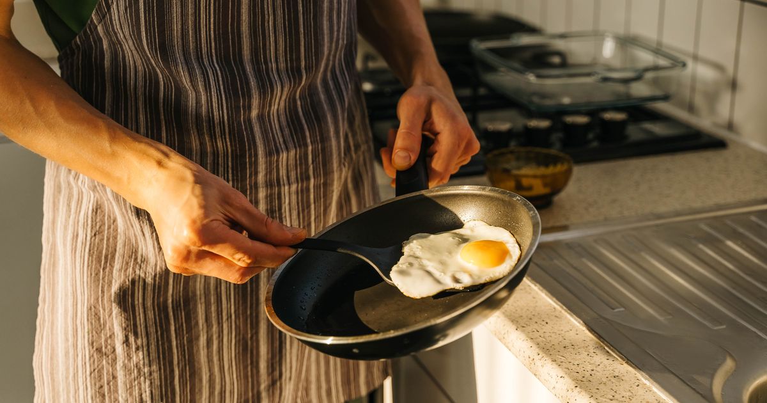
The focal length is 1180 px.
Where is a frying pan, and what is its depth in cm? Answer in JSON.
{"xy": [378, 306], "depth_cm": 112.4}
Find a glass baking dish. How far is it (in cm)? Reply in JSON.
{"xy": [575, 70], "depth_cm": 173.3}
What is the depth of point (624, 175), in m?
1.573
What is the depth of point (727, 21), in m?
1.639
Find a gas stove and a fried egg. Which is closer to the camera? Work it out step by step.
Gas stove: at (541, 127), depth ≈ 163.6 cm
Fried egg: at (454, 260), depth ≈ 112.9 cm
Depths: 112.9 < 163.6
Closer: fried egg
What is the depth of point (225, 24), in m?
1.189
